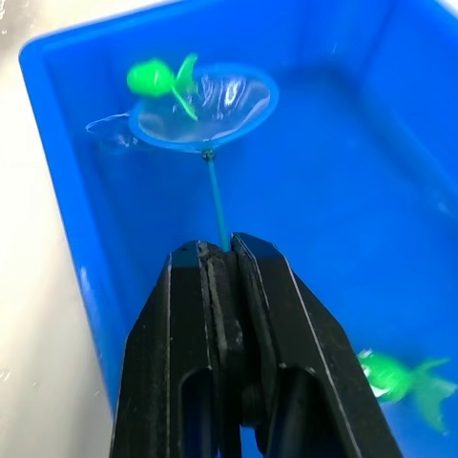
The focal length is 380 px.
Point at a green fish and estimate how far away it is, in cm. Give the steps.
Location: (150, 78)
Endpoints: (128, 86), (197, 86)
Apparent size = 197 - 128 = 69 px
True size ≈ 3.5 cm
Distance = focal length · true size / apparent size = 380 · 3.5 / 69 = 19.3 cm
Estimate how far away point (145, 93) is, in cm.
18.3
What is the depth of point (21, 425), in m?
0.164
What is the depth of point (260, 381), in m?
0.061
